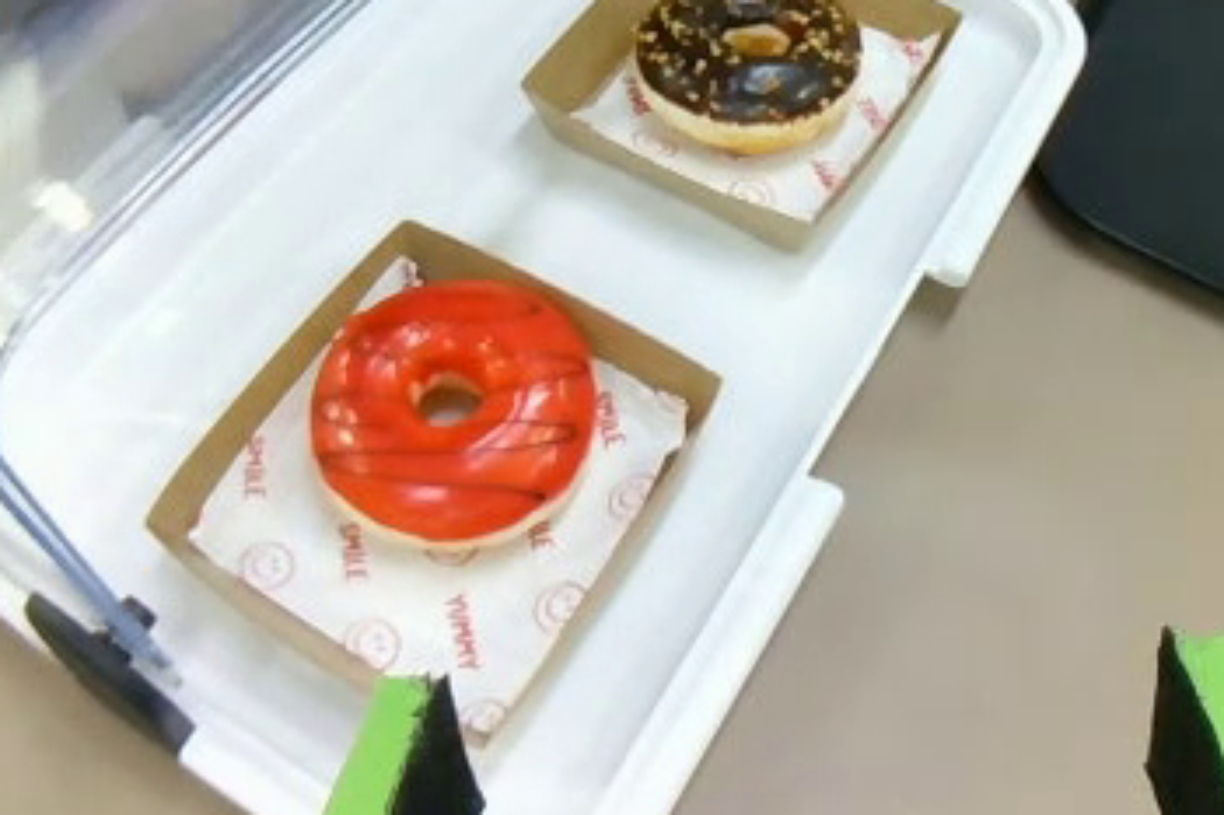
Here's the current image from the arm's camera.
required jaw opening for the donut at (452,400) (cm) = 8.9
